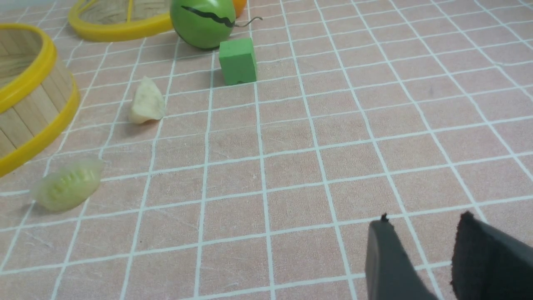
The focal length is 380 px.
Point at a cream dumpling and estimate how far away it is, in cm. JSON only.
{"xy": [146, 102], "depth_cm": 37.9}
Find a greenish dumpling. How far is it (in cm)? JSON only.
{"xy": [67, 183], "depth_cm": 30.3}
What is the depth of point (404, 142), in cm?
31.7
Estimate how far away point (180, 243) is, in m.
0.27
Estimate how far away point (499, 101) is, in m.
0.34
